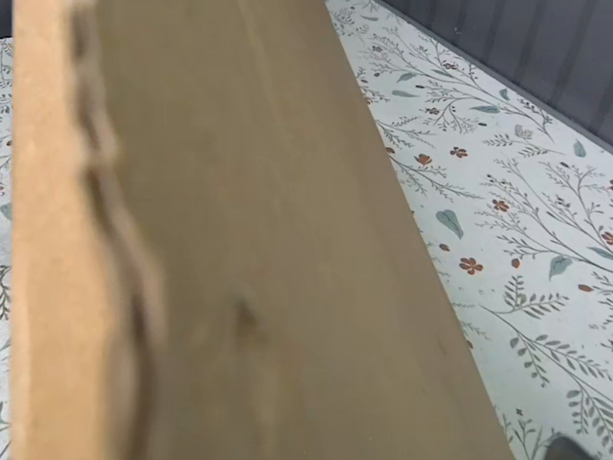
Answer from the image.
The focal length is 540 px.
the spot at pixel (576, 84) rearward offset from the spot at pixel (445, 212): 14.2cm
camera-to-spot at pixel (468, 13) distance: 69.9cm
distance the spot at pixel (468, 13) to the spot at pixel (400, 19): 9.3cm
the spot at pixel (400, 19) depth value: 73.4cm
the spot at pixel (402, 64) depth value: 64.0cm
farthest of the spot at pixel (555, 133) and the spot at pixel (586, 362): The spot at pixel (555, 133)
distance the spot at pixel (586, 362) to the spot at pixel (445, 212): 14.7cm
